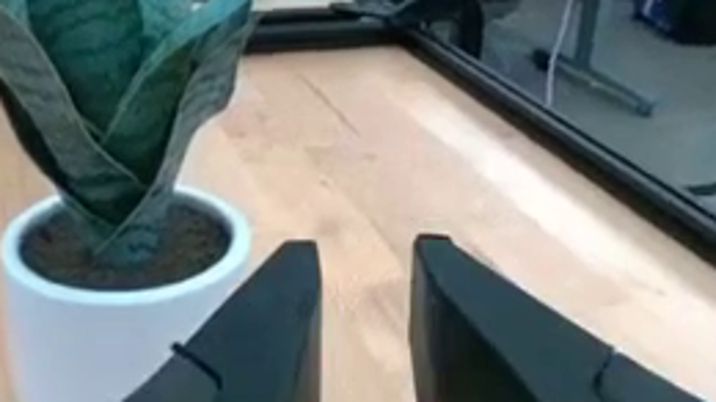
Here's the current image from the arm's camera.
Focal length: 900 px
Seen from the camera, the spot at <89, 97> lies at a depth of 29.3 cm.
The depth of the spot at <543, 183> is 57.6 cm.
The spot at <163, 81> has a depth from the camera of 28.5 cm.
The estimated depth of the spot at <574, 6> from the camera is 356.1 cm.
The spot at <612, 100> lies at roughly 326.0 cm from the camera.
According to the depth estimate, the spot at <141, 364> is 31.4 cm from the camera.
